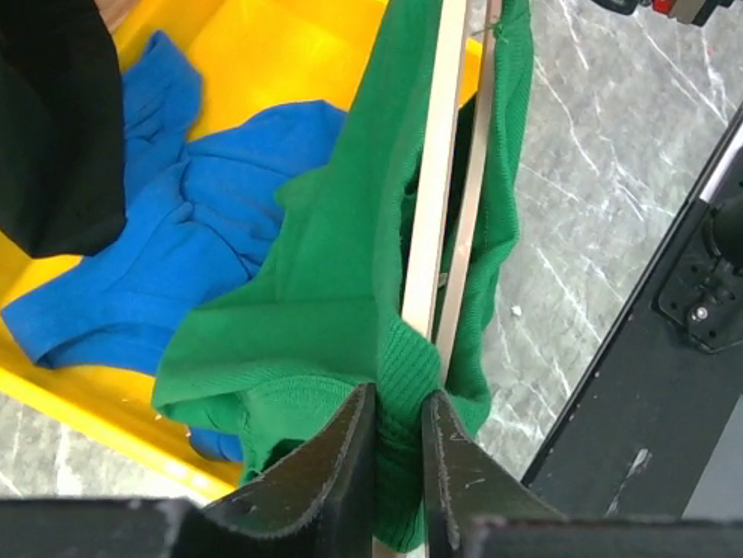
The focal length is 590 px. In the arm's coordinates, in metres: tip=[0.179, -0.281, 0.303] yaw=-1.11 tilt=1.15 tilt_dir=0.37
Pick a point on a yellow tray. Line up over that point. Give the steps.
Yellow tray: pixel (273, 32)
Spot straight below the gripper: (404, 399)
Offset right in the image ≈ -0.076 m
Offset up in the image ≈ 0.339 m
Image right, in the arm's axes = (cos(yaw), sin(yaw)) = (cos(-1.11), sin(-1.11)) = (0.445, -0.896)
Image up, in the arm's axes = (-sin(yaw), cos(yaw)) = (0.896, 0.445)
Move = offset right × image right + offset up × image up = -0.076 × (0.445, -0.896) + 0.339 × (0.896, 0.445) = (0.270, 0.219) m
Target = tip + move = (0.179, -0.281) + (0.270, 0.219) = (0.449, -0.062) m
Length of the move = √(0.270² + 0.219²) = 0.348 m
Lined up before moving (within 0.02 m)? 0.348 ≥ 0.02, so no
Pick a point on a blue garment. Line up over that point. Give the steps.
Blue garment: pixel (204, 226)
Spot straight below the gripper: (404, 399)
Offset right in the image ≈ -0.104 m
Offset up in the image ≈ 0.144 m
Image right, in the arm's axes = (cos(yaw), sin(yaw)) = (cos(-1.11), sin(-1.11)) = (0.445, -0.896)
Image up, in the arm's axes = (-sin(yaw), cos(yaw)) = (0.896, 0.445)
Move = offset right × image right + offset up × image up = -0.104 × (0.445, -0.896) + 0.144 × (0.896, 0.445) = (0.083, 0.157) m
Target = tip + move = (0.179, -0.281) + (0.083, 0.157) = (0.262, -0.124) m
Length of the move = √(0.083² + 0.157²) = 0.178 m
Lined up before moving (within 0.02 m)? 0.178 ≥ 0.02, so no
